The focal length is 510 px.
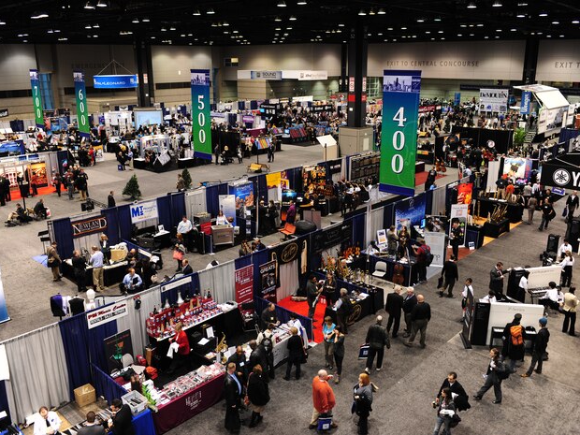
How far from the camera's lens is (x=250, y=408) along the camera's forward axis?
9.43 metres

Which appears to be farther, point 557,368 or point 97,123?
point 97,123

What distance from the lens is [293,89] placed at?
62.8 meters

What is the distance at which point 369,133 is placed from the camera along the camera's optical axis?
99.4 ft

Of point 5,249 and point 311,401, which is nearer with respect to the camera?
point 311,401

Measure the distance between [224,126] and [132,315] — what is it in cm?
2903

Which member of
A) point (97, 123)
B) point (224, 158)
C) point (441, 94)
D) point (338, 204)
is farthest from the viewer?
point (441, 94)

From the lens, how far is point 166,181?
93.1 ft

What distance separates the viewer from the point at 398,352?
11867 millimetres

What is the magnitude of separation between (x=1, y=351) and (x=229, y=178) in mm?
19867

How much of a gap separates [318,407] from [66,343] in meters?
5.06

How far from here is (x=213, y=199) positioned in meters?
20.2

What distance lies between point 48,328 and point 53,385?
1.19 m

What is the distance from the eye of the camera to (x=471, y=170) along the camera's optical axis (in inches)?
1005

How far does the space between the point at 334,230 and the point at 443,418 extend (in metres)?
8.02

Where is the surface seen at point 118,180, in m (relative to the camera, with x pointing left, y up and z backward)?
(9.75, 2.13, -28.92)

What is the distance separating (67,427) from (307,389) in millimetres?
4587

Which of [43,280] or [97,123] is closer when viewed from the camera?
[43,280]

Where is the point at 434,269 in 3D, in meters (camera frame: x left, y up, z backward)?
(-4.63, -1.68, -16.25)

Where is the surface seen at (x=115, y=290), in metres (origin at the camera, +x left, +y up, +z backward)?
(5.37, -2.25, -15.67)

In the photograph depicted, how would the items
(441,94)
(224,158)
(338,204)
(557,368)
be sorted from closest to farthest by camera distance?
(557,368) → (338,204) → (224,158) → (441,94)

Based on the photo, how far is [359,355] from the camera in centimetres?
1101

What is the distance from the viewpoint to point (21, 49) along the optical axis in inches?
1900
